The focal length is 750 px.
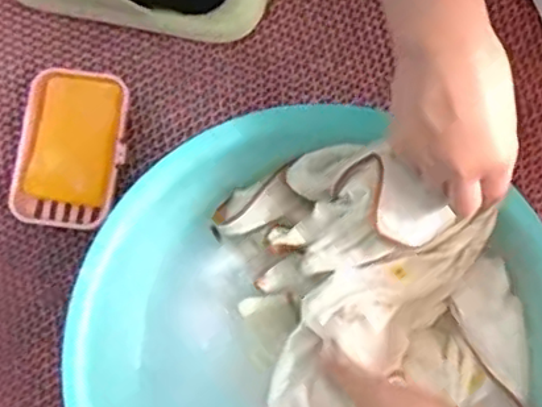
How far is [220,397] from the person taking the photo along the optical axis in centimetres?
54.2

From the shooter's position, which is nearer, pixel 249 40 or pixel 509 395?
pixel 509 395

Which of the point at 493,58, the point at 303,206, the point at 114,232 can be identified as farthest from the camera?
the point at 303,206

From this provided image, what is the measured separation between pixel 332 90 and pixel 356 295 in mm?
224

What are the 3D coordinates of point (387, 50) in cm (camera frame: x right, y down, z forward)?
(10.2, -13.4, 65.1)

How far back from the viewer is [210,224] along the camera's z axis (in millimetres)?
557

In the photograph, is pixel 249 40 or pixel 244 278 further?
pixel 249 40

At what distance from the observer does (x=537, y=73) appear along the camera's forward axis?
640 mm

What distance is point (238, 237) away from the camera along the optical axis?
0.552 meters

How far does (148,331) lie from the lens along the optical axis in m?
0.528

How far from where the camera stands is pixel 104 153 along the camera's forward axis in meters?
0.620

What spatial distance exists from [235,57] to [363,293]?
266mm

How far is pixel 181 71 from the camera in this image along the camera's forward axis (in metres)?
0.657

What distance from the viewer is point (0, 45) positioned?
66.6 cm

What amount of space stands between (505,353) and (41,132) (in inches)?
15.67

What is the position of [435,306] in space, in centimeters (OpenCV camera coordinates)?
(11.4, 7.1, 51.6)

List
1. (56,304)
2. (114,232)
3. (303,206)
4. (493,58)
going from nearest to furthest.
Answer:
(493,58), (114,232), (303,206), (56,304)

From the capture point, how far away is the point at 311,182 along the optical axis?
1.755 feet

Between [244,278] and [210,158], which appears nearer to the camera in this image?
[210,158]

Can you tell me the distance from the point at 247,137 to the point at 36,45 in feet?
0.864

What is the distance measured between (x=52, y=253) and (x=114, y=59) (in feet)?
0.581

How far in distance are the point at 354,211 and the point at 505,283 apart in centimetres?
11.7

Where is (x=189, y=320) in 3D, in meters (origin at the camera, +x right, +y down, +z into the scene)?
(-0.060, 0.086, 0.548)
